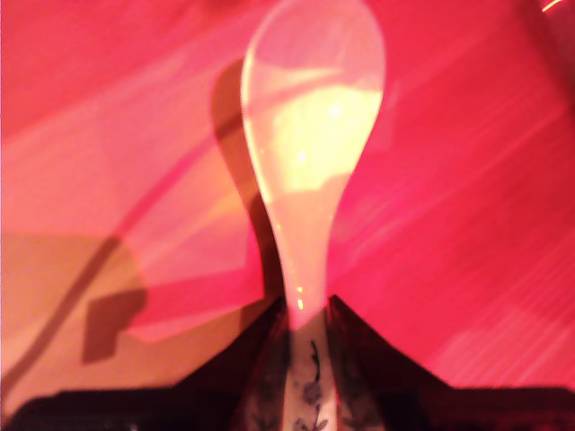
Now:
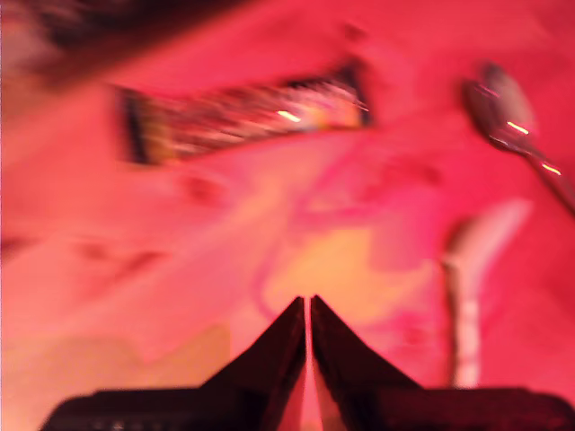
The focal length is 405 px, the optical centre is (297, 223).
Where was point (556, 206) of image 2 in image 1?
[540, 58]
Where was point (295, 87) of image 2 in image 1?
out of view
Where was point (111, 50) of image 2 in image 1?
out of view
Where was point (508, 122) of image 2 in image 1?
out of view
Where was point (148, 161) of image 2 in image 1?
out of view
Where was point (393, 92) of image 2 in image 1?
out of view
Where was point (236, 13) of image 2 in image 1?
out of view
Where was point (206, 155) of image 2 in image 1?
out of view
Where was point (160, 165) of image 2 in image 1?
out of view
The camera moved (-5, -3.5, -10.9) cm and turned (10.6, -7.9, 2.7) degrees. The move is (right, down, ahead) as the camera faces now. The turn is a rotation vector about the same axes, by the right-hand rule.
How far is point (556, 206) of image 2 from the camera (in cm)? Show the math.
Match in image 1: (540, 58)
Lens distortion: small
Without the rotation = (540, 58) rotated by (-10.6, 7.9, -2.7) degrees = (598, 116)
Parallax in y = 116 - 206 = -90 px
Pixels from centre = 116 - 223 = -107 px
Depth = (focal length × move down - pixels from centre × move ahead) / parallax = (405 × (-3.5) - (-107) × (-10.9)) / (-90) = (-1417.5 - 1166.3) / (-90) = -2583.8 / (-90) = 28.7 cm
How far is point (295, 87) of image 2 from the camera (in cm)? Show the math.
Match in image 1: out of view, so can't triangulate
Estimated depth ≈ 25.4 cm
